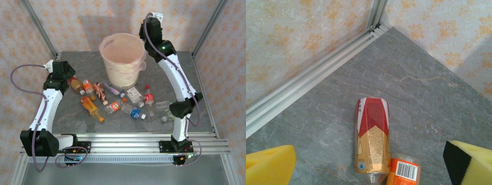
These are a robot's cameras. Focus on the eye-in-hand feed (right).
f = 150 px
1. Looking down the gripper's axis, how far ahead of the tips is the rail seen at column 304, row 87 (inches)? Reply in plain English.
The remaining forward travel before the fingers are even with the rail seen at column 304, row 87 is 10.2 inches.
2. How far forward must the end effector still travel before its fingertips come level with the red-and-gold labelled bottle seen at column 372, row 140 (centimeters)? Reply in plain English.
Moving straight along its axis, the tool tip reaches the level of the red-and-gold labelled bottle seen at column 372, row 140 after 13.9 centimeters.
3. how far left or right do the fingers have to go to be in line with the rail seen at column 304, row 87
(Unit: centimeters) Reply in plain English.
The lateral offset of the rail seen at column 304, row 87 from the gripper fingertips is 15.5 centimeters left.
